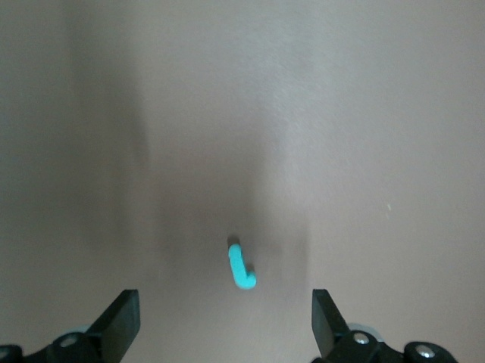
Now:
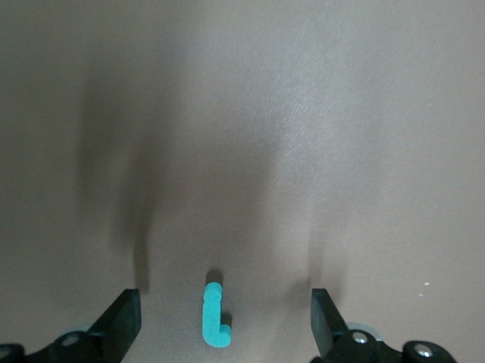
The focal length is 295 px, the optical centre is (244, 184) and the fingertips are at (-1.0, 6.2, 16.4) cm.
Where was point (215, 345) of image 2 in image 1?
[245, 287]
